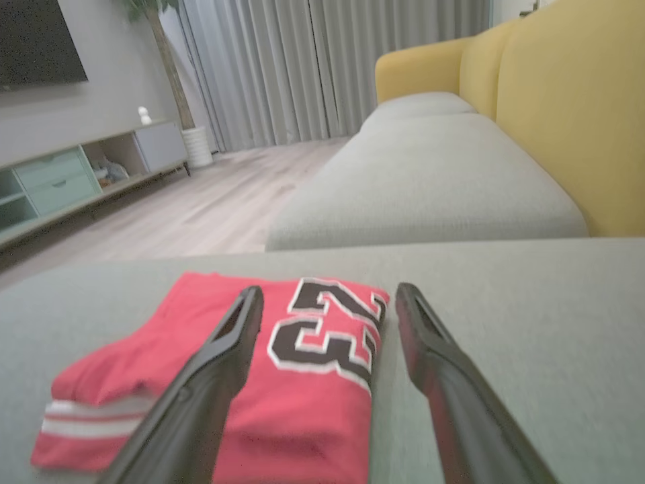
Is point (55, 90) farther from the camera than the jersey located at (311, 404), or is it the other way around? Return JSON. Answer: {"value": "point (55, 90)"}
Point (132, 321) is how far from the jersey located at (311, 404)? In inches, please. Return JSON. Answer: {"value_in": 10}
Could you estimate how far point (587, 48) is from the camera? In inches, please. Return JSON. Answer: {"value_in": 23}
Find the depth of point (205, 210). In inches, please. Return JSON. Answer: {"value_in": 79}
How far does point (457, 299) lie from the point of view of this shot? In inches, please. Return JSON. Answer: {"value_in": 11}
Can you tell how far point (132, 321) is from the camera? In inches, please. Return JSON. Answer: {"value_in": 13}
Which of point (259, 163) and point (132, 310) is at the front, depth-wise? Return JSON. Answer: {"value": "point (132, 310)"}
